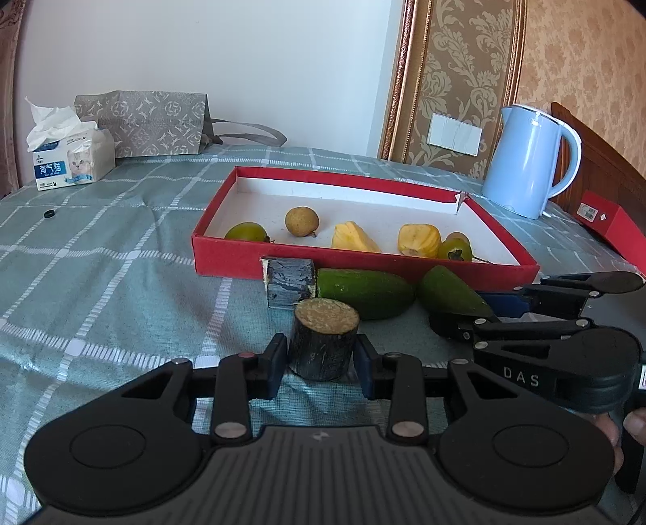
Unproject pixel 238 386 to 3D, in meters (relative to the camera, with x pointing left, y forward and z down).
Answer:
(0.023, 0.079, 0.033)

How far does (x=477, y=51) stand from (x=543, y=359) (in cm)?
88.3

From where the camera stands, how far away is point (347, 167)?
0.55 m

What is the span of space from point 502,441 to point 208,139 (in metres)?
0.66

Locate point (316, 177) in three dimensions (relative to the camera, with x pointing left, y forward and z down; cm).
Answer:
(0.4, 36.7, -11.5)

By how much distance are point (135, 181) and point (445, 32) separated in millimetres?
805

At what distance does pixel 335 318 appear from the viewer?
0.14 meters

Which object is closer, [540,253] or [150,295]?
[150,295]

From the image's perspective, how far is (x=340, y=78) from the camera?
0.70 m

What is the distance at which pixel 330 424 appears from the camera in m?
0.13

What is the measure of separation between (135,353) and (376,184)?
333 mm

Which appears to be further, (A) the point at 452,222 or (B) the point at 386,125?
(B) the point at 386,125

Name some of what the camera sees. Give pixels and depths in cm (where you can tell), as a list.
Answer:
- blue kettle (528, 162): 48.2 cm
- grey gift bag (153, 123): 44.4 cm
- tissue box (68, 162)
- checked tablecloth (100, 283): 18.8 cm
- red tray (363, 260): 21.2 cm
- short dark sugarcane stub (324, 345): 13.4 cm

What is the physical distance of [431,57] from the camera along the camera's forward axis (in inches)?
23.83

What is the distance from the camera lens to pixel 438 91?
2.167 ft

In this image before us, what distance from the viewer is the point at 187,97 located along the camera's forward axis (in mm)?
434

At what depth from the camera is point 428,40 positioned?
1.894 feet

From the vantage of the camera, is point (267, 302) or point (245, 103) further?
point (245, 103)
